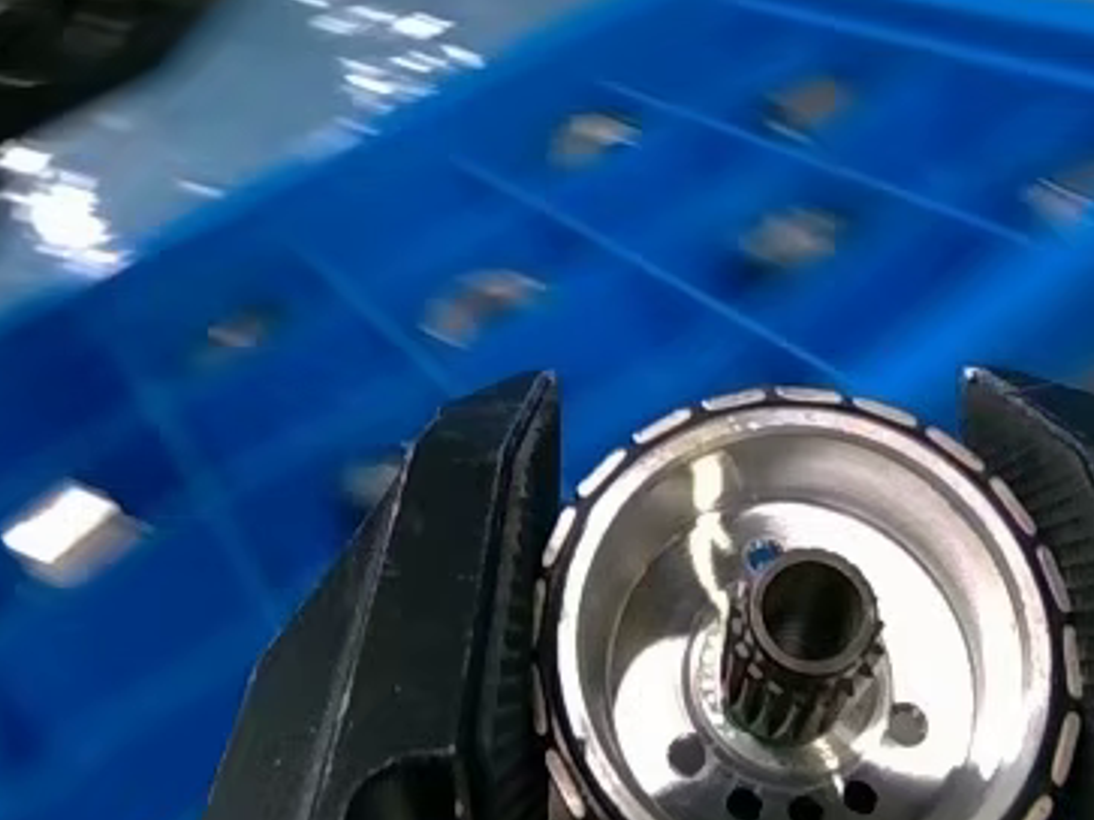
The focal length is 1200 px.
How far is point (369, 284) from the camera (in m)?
0.31
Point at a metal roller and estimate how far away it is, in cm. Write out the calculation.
Location: (803, 670)
Edge pixels: (540, 669), (1074, 669)
Size in pixels = 1074 - 540 = 534 px
True size ≈ 3.4 cm
Depth = focal length * true size / size in pixels = 1200 * 3.4 / 534 = 7.6 cm
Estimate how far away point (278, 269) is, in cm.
33.7
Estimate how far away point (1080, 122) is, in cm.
29.4
